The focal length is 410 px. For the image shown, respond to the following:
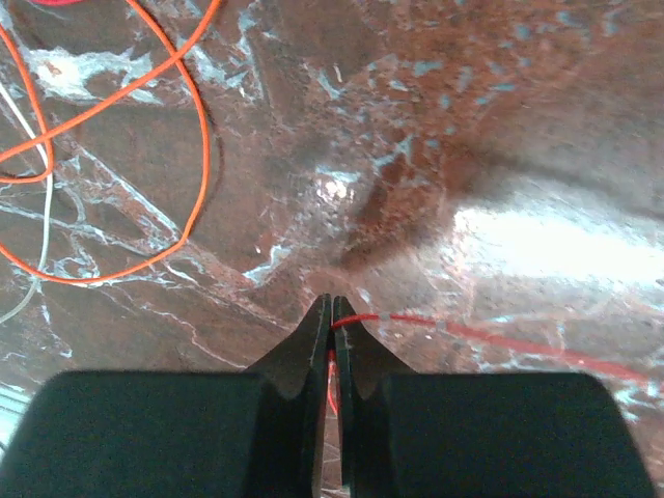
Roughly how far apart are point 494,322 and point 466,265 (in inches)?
1.16

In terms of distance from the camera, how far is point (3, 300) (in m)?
0.25

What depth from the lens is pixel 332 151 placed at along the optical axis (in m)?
0.13

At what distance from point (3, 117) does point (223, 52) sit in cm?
10.5

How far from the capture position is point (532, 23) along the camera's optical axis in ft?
0.31

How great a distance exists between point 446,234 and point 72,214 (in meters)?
0.16

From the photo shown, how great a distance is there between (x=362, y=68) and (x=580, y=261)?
90 millimetres

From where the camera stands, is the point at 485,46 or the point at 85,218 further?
the point at 85,218

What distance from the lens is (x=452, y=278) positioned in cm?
14.6

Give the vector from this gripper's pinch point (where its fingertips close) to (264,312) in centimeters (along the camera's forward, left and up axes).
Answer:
(3.8, 2.6, -1.1)

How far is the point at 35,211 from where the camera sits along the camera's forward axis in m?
0.19

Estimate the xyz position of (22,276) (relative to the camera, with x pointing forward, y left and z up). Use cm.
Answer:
(22.7, 17.6, -1.5)

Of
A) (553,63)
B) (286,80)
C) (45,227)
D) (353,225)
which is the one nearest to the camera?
(553,63)

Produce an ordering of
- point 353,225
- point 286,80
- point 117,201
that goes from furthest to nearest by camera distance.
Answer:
point 117,201 > point 353,225 > point 286,80

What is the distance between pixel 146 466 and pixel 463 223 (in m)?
0.12

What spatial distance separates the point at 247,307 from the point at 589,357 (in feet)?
0.47

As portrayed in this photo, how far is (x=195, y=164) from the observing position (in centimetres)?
14.6

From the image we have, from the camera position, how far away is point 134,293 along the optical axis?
206mm

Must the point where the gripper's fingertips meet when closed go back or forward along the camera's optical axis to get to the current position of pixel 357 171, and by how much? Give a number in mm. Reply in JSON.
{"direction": "back", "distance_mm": 20}

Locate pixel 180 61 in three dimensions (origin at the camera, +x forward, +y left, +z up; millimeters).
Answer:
(122, 46, 57)

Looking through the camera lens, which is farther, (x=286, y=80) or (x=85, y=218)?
(x=85, y=218)

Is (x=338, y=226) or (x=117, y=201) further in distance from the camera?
(x=117, y=201)

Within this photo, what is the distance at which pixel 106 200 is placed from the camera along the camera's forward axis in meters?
0.17

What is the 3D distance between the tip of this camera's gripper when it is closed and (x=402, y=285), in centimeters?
3.3

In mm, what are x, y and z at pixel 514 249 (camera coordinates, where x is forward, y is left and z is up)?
(132, -59, 0)

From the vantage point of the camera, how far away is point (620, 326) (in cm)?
13.9

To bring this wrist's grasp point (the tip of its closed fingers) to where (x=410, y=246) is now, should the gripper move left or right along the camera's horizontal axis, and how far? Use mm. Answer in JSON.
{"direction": "right", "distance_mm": 33}
